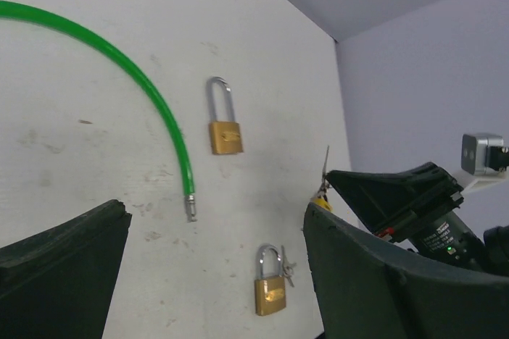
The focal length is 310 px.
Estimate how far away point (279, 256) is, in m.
0.519
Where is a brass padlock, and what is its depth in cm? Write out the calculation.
Pixel: (269, 285)
Endpoints: (267, 245), (271, 312)
Apparent size = sqrt((271 - 267)^2 + (312 - 245)^2) = 67 px
Actual size ≈ 10.0 cm
Depth = focal length * actual size / apparent size = 310 * 10.0 / 67 = 46.3 cm
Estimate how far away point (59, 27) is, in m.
0.300
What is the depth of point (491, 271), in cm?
30.6
